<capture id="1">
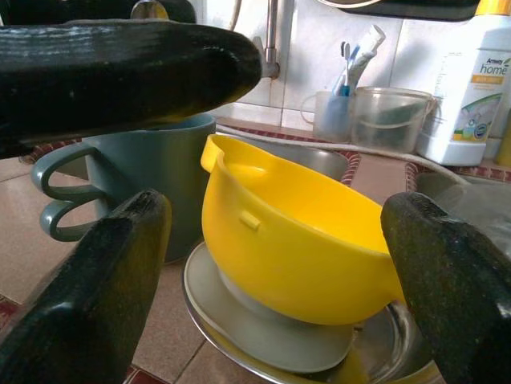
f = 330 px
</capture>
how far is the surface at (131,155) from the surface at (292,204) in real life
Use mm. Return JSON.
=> {"answer_mm": 104}
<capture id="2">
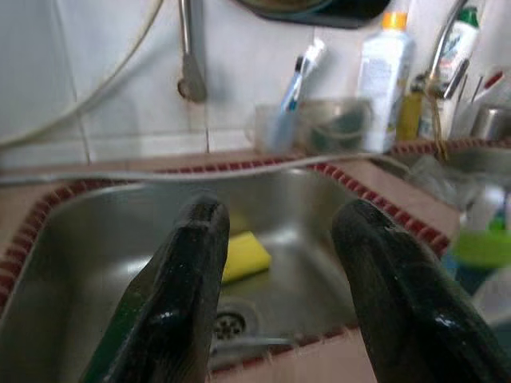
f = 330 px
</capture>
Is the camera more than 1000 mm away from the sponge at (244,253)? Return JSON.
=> {"answer": false}
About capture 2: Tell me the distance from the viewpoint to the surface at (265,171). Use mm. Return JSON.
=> {"answer_mm": 506}
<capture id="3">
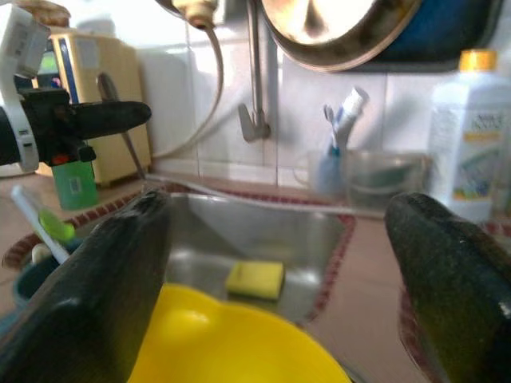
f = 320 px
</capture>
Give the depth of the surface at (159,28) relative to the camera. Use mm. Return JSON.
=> {"answer_mm": 675}
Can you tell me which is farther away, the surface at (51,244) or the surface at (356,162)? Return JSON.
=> {"answer": "surface at (356,162)"}
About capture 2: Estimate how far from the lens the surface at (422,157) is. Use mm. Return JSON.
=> {"answer_mm": 594}
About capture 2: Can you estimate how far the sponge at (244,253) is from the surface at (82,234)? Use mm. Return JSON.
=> {"answer_mm": 235}
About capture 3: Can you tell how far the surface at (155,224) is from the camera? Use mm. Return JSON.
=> {"answer_mm": 82}
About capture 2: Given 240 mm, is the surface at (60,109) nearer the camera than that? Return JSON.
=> {"answer": false}
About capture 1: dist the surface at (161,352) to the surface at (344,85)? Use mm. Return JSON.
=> {"answer_mm": 489}
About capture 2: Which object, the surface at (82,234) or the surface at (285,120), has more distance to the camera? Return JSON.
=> {"answer": "surface at (285,120)"}
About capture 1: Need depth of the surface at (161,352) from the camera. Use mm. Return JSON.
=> {"answer_mm": 162}
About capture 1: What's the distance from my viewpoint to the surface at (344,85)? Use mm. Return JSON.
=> {"answer_mm": 530}
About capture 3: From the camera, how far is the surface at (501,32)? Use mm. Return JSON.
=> {"answer_mm": 443}
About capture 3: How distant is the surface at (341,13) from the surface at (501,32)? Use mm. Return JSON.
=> {"answer_mm": 224}
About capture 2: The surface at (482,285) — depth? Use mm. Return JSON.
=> {"answer_mm": 152}
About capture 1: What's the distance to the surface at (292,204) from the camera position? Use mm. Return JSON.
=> {"answer_mm": 213}
